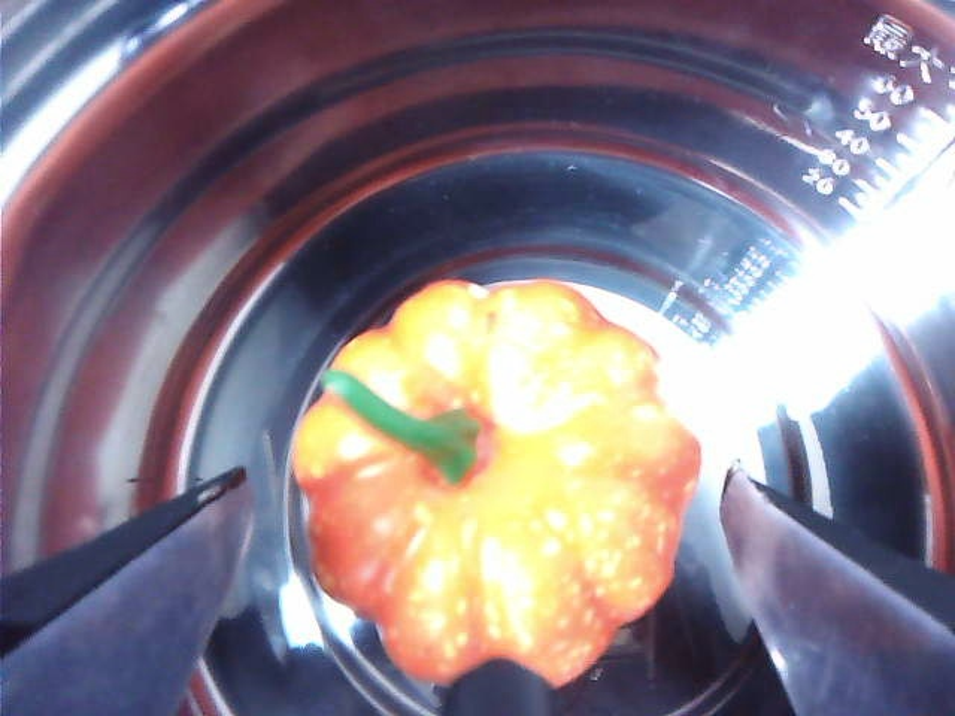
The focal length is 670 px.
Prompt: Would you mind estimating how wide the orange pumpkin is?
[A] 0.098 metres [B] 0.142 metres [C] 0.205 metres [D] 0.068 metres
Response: D

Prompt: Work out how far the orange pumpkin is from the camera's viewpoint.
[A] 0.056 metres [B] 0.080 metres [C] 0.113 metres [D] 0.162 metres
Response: C

